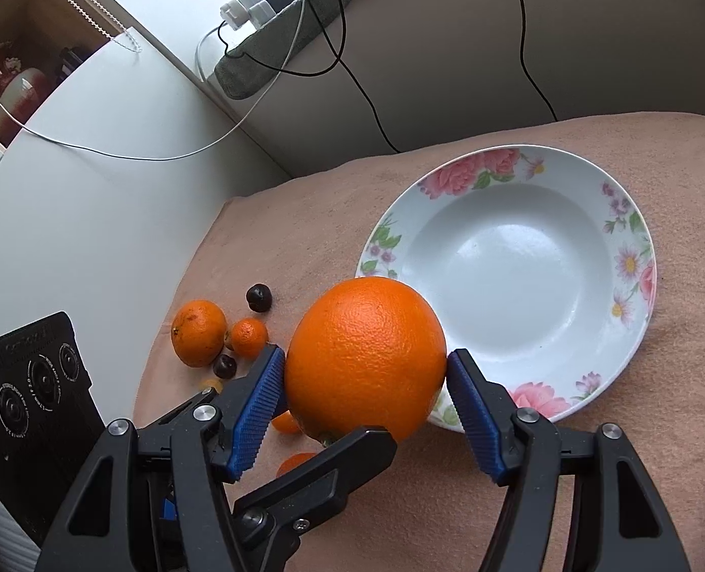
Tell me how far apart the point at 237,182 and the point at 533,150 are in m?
0.503

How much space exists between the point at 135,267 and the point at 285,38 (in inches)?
15.52

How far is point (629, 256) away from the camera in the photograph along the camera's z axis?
11.0 cm

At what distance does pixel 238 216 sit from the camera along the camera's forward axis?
1.471 feet

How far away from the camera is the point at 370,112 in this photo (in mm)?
404

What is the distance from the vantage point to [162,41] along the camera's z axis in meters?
0.343

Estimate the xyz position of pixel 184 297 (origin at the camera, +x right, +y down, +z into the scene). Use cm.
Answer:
(-25.7, 2.0, 42.9)

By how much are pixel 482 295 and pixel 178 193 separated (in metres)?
0.473

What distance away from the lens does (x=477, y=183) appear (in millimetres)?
195

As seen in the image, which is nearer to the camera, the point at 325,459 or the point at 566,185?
the point at 325,459

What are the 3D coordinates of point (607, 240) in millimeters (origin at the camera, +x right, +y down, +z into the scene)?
(139, -23, 126)

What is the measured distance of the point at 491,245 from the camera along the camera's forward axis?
0.616 ft

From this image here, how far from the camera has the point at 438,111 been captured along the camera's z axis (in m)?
0.367

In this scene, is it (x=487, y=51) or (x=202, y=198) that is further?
(x=202, y=198)

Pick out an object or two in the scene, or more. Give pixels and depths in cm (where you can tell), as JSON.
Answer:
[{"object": "flowered plate", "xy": [636, 237]}, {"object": "big orange", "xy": [361, 347], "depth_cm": 9.8}]

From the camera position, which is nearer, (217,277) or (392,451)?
(392,451)

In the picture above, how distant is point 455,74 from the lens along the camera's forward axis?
0.307 metres

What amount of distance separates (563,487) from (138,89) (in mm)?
663
